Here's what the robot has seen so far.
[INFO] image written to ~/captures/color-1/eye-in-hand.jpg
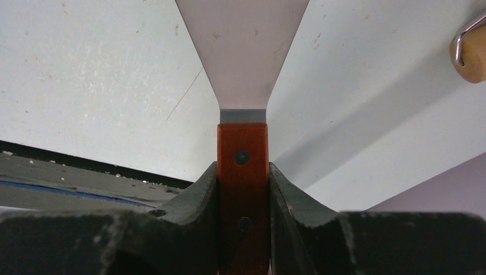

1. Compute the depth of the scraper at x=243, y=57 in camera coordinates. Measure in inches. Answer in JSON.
{"estimate_in": 4.0}
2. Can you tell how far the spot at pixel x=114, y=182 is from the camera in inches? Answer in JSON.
{"estimate_in": 12.0}
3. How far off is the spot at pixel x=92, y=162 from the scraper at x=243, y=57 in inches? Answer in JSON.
{"estimate_in": 9.8}
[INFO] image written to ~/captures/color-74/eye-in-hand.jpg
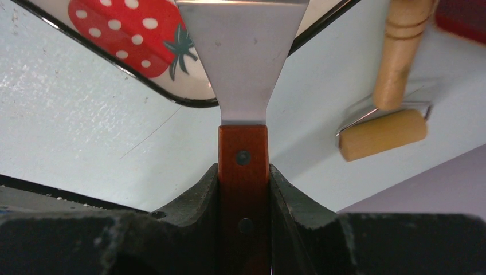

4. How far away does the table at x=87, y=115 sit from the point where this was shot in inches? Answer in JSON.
{"estimate_in": 8.9}
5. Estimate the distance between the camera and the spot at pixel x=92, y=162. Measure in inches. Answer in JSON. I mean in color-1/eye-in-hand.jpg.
{"estimate_in": 10.8}
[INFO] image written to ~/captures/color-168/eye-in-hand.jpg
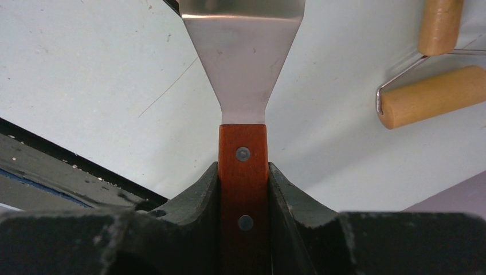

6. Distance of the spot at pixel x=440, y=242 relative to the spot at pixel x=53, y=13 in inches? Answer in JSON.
{"estimate_in": 10.6}
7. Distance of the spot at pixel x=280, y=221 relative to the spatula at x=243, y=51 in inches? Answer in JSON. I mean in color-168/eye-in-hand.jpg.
{"estimate_in": 2.7}
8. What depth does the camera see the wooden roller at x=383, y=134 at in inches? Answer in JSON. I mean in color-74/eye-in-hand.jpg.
{"estimate_in": 11.2}
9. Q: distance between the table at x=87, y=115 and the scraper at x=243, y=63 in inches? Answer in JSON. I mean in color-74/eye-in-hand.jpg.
{"estimate_in": 7.4}
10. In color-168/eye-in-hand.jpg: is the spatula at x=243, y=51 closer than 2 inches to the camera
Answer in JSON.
{"estimate": false}
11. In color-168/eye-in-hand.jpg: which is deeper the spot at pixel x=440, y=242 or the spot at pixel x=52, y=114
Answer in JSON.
{"estimate": "spot at pixel x=52, y=114"}
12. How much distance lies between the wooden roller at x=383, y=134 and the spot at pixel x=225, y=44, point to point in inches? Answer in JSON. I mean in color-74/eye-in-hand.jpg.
{"estimate_in": 10.0}
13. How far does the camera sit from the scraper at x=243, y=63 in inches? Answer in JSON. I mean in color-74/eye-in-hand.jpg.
{"estimate_in": 4.2}
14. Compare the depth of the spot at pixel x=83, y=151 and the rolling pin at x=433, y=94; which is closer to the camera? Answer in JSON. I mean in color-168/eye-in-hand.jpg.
{"estimate": "rolling pin at x=433, y=94"}
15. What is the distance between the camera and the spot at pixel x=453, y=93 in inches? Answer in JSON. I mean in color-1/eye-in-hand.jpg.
{"estimate_in": 10.1}
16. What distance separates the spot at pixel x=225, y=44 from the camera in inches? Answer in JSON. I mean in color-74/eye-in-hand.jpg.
{"estimate_in": 3.9}
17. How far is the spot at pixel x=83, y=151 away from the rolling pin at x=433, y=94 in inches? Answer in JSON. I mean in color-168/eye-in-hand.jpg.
{"estimate_in": 15.0}
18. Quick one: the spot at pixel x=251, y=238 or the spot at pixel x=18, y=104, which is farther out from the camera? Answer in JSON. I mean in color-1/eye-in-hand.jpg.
{"estimate": "spot at pixel x=18, y=104"}
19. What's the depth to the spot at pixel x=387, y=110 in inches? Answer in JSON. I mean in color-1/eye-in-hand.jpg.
{"estimate_in": 10.4}
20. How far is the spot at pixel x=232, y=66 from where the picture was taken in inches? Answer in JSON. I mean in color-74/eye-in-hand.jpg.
{"estimate_in": 4.2}
